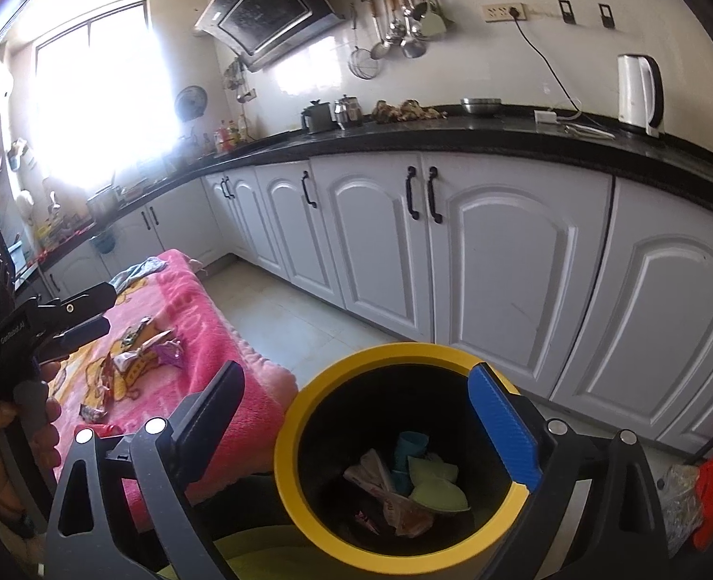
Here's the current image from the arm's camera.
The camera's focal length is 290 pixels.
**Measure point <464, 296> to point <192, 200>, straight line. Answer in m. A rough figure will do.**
1.73

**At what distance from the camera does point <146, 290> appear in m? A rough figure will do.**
0.57

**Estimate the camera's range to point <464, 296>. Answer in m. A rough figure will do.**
0.68

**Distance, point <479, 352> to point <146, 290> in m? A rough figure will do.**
0.88

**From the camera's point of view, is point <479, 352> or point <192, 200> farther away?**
point <192, 200>

